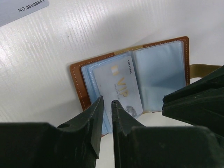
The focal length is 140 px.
### how far forward along the approach axis is the tan strap @ (205, 70) relative to the finger tips
A rough figure will do.
Roughly 56 mm

### How much lateral travel brings the tool tip in line with the grey card marked VIP @ (120, 86)? A rough figure will do.
Right: 16 mm

### Looking at this photo, what's the depth of the grey card marked VIP @ (120, 86)? A rough figure will do.
Roughly 179 mm

### Tell me if the tan strap @ (205, 70) is further right than the fingers.
Yes

### How far is it, along the gripper's heading, from the fingertips to the printed number @ (32, 5)? A rough figure will do.
Roughly 56 mm

